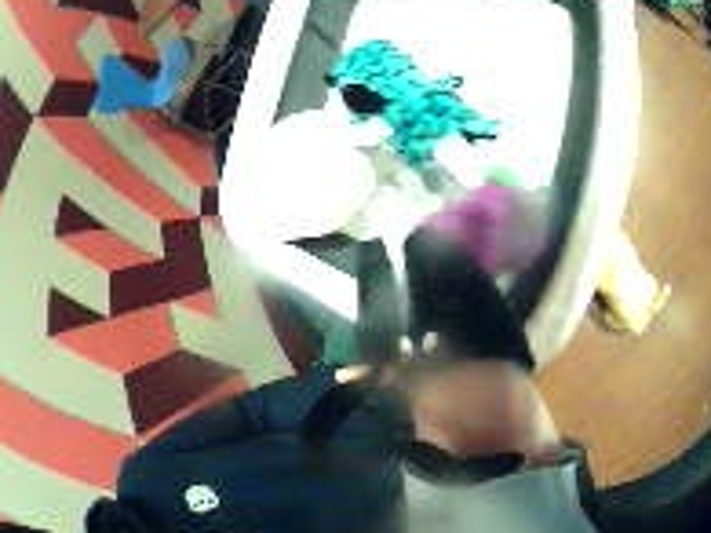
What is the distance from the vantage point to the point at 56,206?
88.2cm

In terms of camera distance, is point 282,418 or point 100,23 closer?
point 282,418

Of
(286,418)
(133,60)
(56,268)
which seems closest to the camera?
(286,418)

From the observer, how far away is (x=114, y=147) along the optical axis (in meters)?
1.28

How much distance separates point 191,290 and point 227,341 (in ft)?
1.10

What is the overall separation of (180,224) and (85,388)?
3.601 ft

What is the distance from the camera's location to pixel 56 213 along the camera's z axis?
87.3 cm

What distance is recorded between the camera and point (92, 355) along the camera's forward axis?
0.78 meters

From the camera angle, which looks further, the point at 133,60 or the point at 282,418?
the point at 133,60

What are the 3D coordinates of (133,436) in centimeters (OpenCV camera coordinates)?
(-75.0, 64.5, 73.8)

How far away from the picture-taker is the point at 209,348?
1.22 meters

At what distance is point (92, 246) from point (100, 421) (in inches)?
32.27

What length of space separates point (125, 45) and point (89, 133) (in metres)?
0.70

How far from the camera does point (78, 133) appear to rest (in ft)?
3.50

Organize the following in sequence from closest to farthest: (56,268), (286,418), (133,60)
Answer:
(286,418) → (56,268) → (133,60)

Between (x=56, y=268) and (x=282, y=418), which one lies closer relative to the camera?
(x=282, y=418)

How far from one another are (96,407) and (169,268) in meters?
0.81

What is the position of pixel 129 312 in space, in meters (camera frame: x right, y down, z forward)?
(-0.979, 0.237, 1.008)

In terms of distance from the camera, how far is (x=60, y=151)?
946 millimetres

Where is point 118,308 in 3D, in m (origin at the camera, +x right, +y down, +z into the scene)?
(-1.013, 0.221, 0.972)

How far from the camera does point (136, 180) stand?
135.8 centimetres

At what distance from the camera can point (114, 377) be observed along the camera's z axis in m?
0.81

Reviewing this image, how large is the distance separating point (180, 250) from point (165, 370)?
72.4 cm
